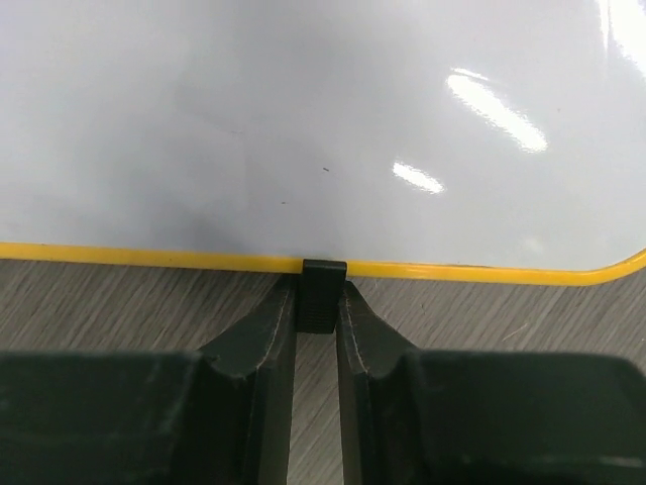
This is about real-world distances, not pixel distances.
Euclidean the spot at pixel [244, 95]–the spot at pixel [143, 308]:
0.088 m
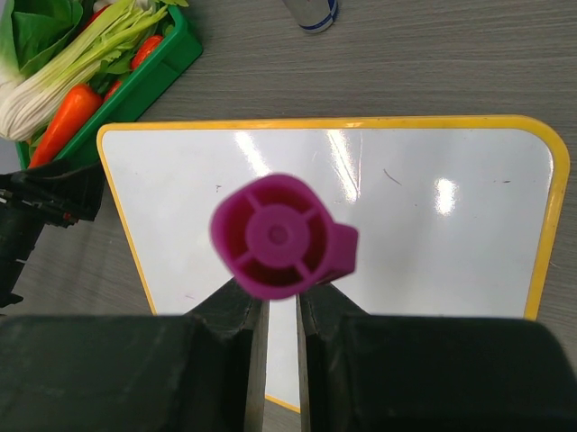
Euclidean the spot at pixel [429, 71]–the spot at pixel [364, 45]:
0.083 m
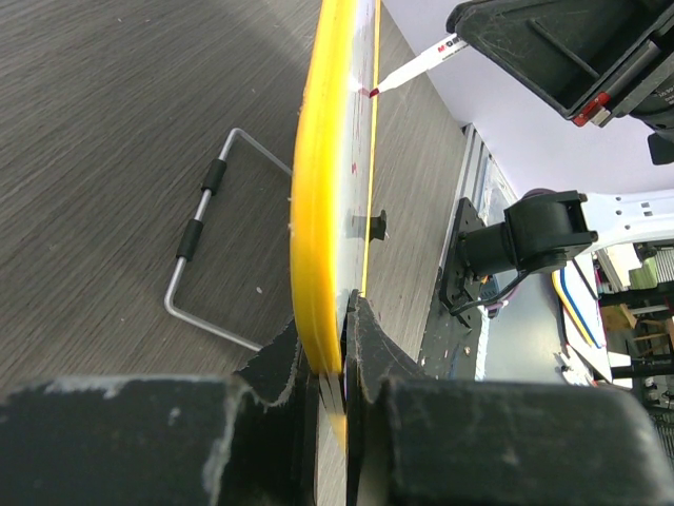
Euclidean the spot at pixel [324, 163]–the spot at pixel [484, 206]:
0.654 m
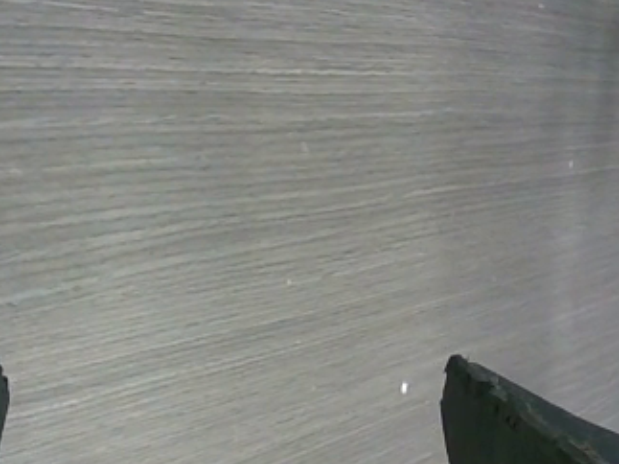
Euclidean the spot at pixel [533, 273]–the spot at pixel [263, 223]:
0.201 m
